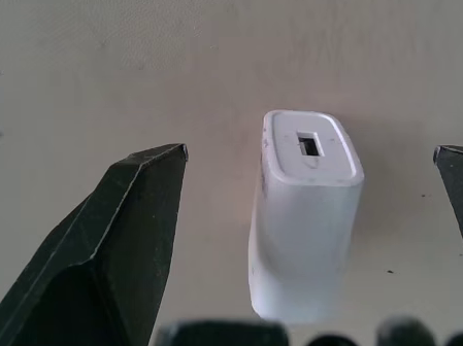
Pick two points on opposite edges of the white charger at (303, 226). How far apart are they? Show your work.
Physical size ≈ 5.6 cm
Endpoints: (292, 323), (318, 112)
Size in pixels = √((318 - 292)² + (323 - 112)²) = 213 px
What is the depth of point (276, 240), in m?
0.10
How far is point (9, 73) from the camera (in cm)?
12.0
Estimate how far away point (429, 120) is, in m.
0.13
